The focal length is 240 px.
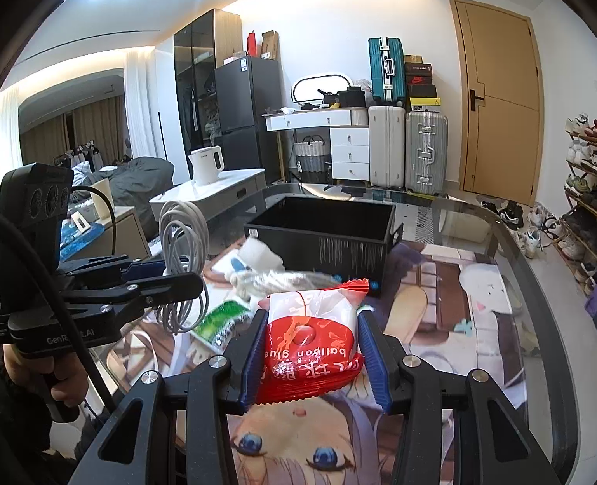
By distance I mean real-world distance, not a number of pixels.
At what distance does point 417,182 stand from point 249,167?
165.8 cm

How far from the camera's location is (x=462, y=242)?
35.6cm

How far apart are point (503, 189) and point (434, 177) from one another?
984 mm

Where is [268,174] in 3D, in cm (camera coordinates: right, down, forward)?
(-31.6, -71.6, 244.3)

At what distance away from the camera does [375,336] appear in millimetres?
90

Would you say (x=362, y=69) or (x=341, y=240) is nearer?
(x=341, y=240)

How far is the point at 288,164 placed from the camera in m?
2.51

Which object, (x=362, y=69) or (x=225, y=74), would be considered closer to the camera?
(x=362, y=69)

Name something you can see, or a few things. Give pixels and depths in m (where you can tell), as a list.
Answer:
- kettle [205,168]: 1.318 m
- anime print mat [438,300]: 0.243 m
- wooden door [496,98]
- green packet [221,320]: 0.235 m
- black open bin [325,238]: 0.255 m
- glass table [477,230]

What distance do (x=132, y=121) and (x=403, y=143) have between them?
11.644ft

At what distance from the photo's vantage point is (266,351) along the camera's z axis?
0.10 m

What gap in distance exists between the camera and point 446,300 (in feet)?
0.79

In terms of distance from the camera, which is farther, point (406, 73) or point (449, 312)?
point (406, 73)

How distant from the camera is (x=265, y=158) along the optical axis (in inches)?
92.19

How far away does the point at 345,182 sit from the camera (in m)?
2.13

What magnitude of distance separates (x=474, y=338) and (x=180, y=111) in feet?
11.43

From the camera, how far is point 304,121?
195.3cm

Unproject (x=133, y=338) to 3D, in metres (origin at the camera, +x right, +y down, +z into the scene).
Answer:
(-0.210, 0.115, 0.229)
